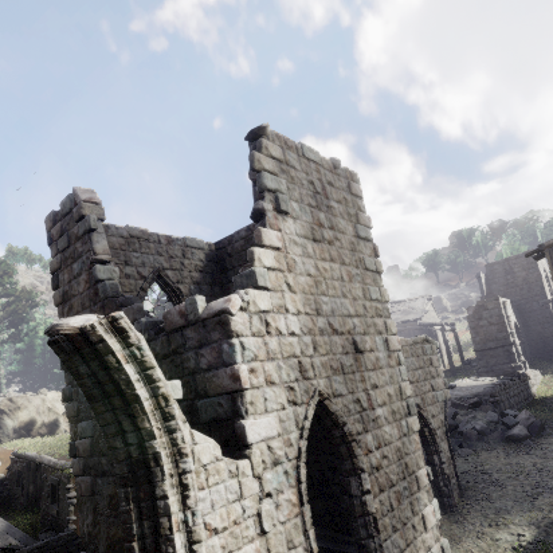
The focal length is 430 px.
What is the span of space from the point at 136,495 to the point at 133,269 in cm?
835

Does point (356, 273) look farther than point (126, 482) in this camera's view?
Yes

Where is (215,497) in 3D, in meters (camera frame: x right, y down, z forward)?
(-0.83, 2.98, 5.47)

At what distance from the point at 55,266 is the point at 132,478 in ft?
24.5

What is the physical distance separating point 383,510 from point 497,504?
7483mm

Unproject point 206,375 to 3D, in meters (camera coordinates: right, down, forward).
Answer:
(-1.17, 1.64, 6.86)

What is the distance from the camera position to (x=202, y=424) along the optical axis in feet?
22.7

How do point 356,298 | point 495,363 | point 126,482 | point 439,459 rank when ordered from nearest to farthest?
1. point 126,482
2. point 356,298
3. point 439,459
4. point 495,363

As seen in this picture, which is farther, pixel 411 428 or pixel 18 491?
pixel 18 491

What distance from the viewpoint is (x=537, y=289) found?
3922 centimetres

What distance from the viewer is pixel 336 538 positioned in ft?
35.7

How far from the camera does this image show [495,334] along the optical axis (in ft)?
112

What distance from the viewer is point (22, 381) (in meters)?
50.8

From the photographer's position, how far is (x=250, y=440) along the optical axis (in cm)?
617

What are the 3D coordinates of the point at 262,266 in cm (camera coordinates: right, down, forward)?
(-27, -15, 770)

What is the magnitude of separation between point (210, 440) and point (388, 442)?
5011 millimetres

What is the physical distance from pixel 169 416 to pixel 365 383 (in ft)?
17.6

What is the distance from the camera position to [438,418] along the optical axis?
1454 centimetres

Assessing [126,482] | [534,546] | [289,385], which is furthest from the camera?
[534,546]

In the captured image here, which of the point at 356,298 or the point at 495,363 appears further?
the point at 495,363

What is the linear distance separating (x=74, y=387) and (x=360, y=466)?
22.2ft

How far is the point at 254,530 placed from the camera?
19.0 ft

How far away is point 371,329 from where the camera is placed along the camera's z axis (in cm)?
1027
